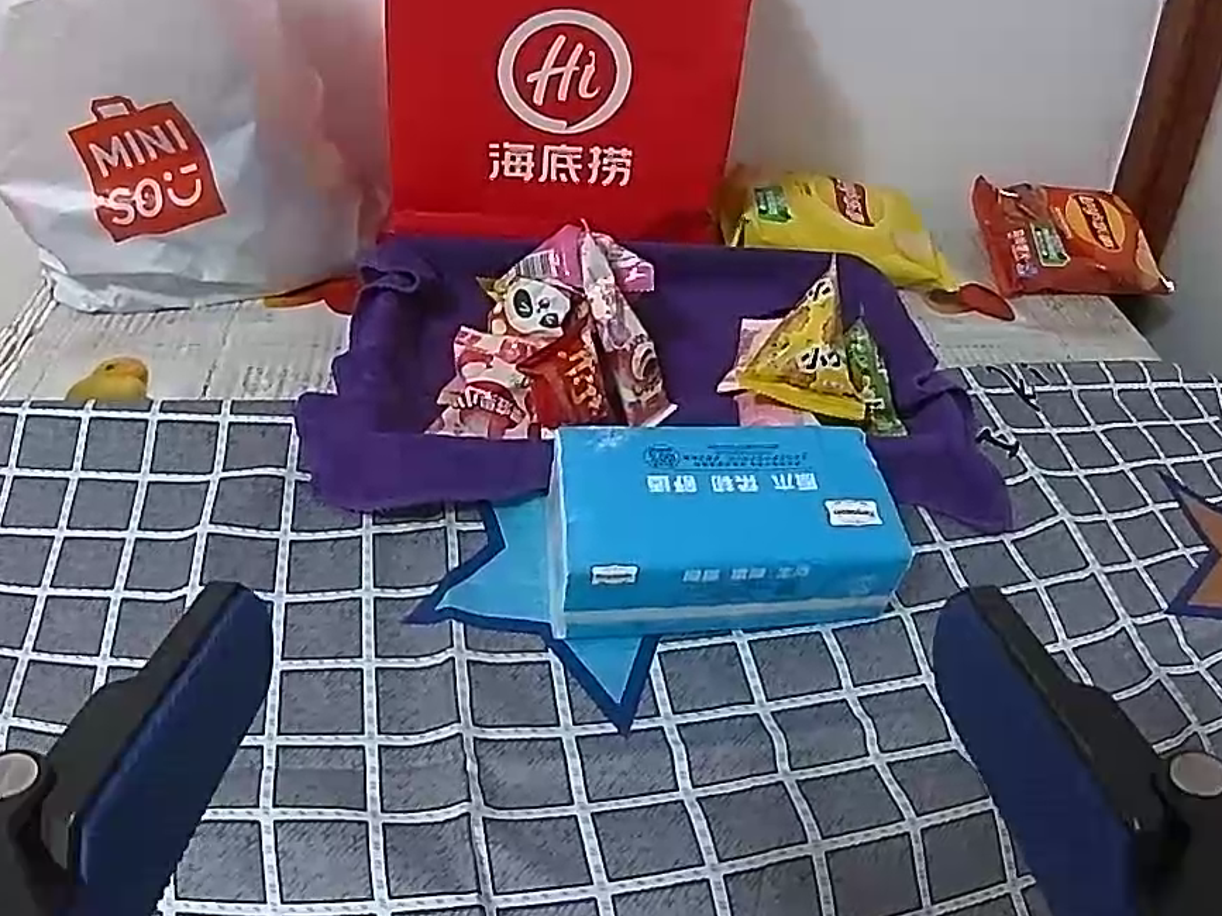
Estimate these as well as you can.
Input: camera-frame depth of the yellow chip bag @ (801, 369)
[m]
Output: 0.458 metres
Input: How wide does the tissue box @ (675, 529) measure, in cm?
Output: 9.3 centimetres
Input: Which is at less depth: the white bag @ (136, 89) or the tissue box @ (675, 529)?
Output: the tissue box
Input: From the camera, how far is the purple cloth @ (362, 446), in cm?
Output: 40.8 centimetres
